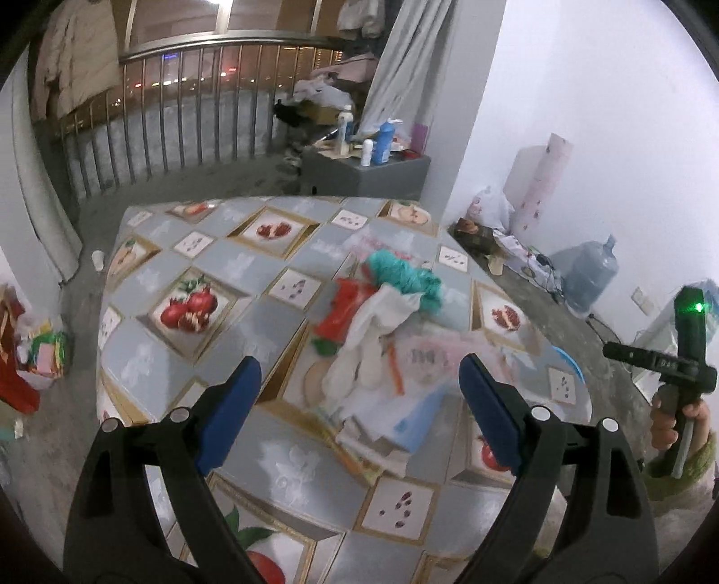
Find the depth of the point at <263, 129>. Use meters. Tell me briefly.
The camera depth at the point at <263, 129> is 1.90 metres.
Based on this photo, what's the distance between the point at <244, 467> and the point at <401, 99>? Use meters. Answer in a sentence.
Going straight from the point at <244, 467> to the point at <401, 99> covers 1.58 metres.
How much distance lies between the point at <263, 129> and the point at <456, 162>, point to point? Use meters. Answer in a sentence.
The distance from the point at <263, 129> to the point at <456, 162> is 1.58 metres.
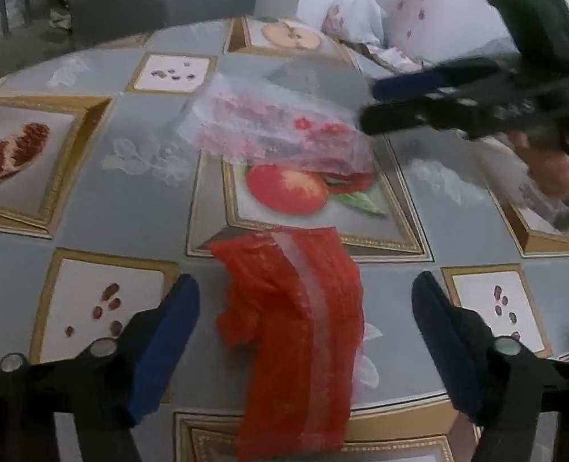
Find the depth of the point at <125, 174>. Use meters. Tell me briefly.
The camera depth at the point at <125, 174> is 0.19 metres.
Based on this photo, what's the distance between the point at <504, 249> and the point at <350, 400>? Use meters. Answer in a sentence.
Going straight from the point at <504, 249> to the point at <350, 400> covers 0.15 metres.
How much distance lies between the point at <347, 26> and the point at <513, 4>, point to point? Use meters. Answer in a sentence.
The distance from the point at <347, 26> to the point at <513, 4> is 1.31 metres.
